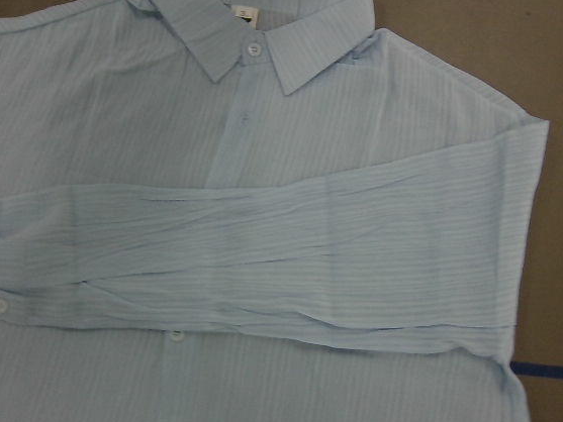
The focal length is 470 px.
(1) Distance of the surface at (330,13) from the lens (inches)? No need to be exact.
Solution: approx. 17in
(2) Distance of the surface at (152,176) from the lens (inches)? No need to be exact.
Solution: approx. 16in
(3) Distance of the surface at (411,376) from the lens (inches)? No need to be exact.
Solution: approx. 15in
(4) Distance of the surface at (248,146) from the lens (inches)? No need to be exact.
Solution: approx. 16in
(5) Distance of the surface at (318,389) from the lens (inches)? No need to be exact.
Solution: approx. 14in
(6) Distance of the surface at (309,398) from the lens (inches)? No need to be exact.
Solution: approx. 14in
